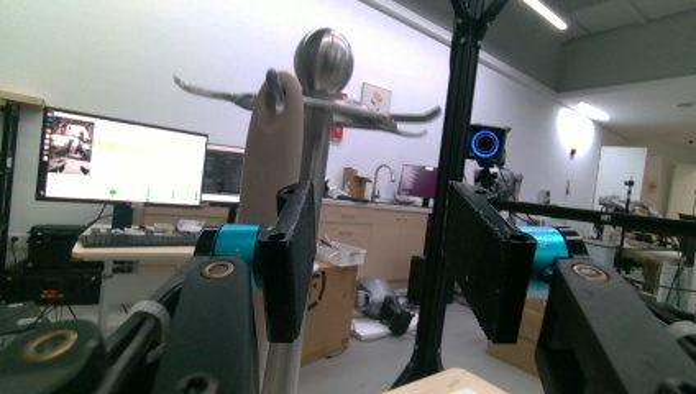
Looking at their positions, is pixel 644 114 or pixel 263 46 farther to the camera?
pixel 644 114

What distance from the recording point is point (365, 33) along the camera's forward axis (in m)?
3.504

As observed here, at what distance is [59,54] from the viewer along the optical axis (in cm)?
228.1

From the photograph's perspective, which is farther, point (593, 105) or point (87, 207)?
point (593, 105)

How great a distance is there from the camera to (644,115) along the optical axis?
18.270ft

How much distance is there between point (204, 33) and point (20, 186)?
1.619 meters

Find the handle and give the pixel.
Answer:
(270, 155)

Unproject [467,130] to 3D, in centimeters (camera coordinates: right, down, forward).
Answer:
(46.5, -25.8, 139.4)

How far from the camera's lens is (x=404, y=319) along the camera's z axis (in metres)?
2.423

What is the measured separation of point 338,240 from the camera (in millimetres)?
3110

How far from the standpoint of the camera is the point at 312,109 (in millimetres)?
182

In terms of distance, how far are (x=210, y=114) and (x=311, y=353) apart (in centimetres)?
194.8

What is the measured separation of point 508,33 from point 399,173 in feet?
9.219

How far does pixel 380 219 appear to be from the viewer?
133.07 inches

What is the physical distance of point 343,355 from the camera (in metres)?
2.055

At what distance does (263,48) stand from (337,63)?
310.9cm

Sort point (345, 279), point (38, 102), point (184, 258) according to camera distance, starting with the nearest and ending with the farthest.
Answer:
point (184, 258) → point (345, 279) → point (38, 102)

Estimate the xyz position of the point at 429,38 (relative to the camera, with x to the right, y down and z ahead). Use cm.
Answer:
(89.8, -175.3, 394.2)
